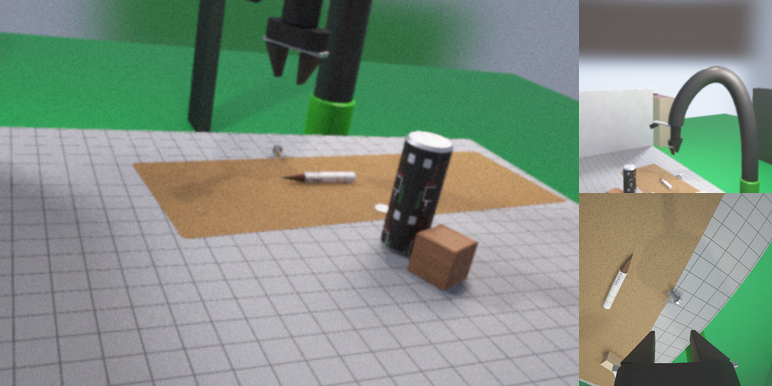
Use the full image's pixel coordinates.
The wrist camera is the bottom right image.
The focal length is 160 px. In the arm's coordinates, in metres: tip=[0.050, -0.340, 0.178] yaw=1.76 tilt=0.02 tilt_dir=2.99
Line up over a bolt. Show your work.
Bolt: at (675, 297)
Where the gripper would land: (667, 285)
Gap right in the image ~ 0.012 m
Gap up in the image ~ -0.017 m
Image right, in the arm's axes = (cos(yaw), sin(yaw)) = (cos(1.76), sin(1.76)) = (-0.188, 0.982)
Image up, in the arm's axes = (-sin(yaw), cos(yaw)) = (-0.982, -0.188)
Move = gap right * image right + gap up * image up = 0.012 * (-0.188, 0.982) + (-0.017) * (-0.982, -0.188) = (0.014, 0.015) m
New position = tip + move = (0.050, -0.340) + (0.014, 0.015) = (0.064, -0.325) m
Length of the move = sqrt(0.014**2 + 0.015**2) = 0.021 m
Lined up to begin with (within 0.02 m)? 0.021 >= 0.02, so no
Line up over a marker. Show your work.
Marker: at (617, 284)
Where the gripper would land: (667, 285)
Gap right in the image ~ -0.081 m
Gap up in the image ~ 0.008 m
Image right, in the arm's axes = (cos(yaw), sin(yaw)) = (cos(1.76), sin(1.76)) = (-0.188, 0.982)
Image up, in the arm's axes = (-sin(yaw), cos(yaw)) = (-0.982, -0.188)
Move = gap right * image right + gap up * image up = -0.081 * (-0.188, 0.982) + 0.008 * (-0.982, -0.188) = (0.007, -0.081) m
New position = tip + move = (0.050, -0.340) + (0.007, -0.081) = (0.057, -0.421) m
Length of the move = sqrt(0.007**2 + (-0.081)**2) = 0.081 m
Lined up to begin with (within 0.02 m)? 0.081 >= 0.02, so no
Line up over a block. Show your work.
Block: at (610, 360)
Where the gripper would land: (667, 285)
Gap right in the image ~ -0.127 m
Gap up in the image ~ -0.174 m
Image right, in the arm's axes = (cos(yaw), sin(yaw)) = (cos(1.76), sin(1.76)) = (-0.188, 0.982)
Image up, in the arm's axes = (-sin(yaw), cos(yaw)) = (-0.982, -0.188)
Move = gap right * image right + gap up * image up = -0.127 * (-0.188, 0.982) + (-0.174) * (-0.982, -0.188) = (0.195, -0.092) m
New position = tip + move = (0.050, -0.340) + (0.195, -0.092) = (0.245, -0.432) m
Length of the move = sqrt(0.195**2 + (-0.092)**2) = 0.216 m
Lined up to begin with (within 0.02 m)? 0.216 >= 0.02, so no
